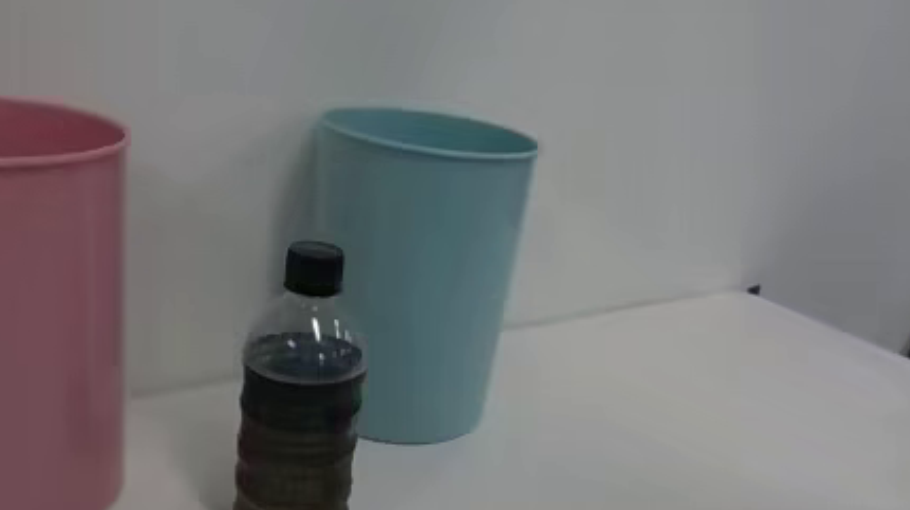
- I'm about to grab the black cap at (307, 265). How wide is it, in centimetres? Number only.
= 3.0
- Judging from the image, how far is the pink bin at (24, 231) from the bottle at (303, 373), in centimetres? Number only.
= 15.0
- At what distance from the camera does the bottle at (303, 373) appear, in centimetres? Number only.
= 43.8
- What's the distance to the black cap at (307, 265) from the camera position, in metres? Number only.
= 0.429
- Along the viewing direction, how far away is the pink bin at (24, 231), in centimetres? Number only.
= 39.1
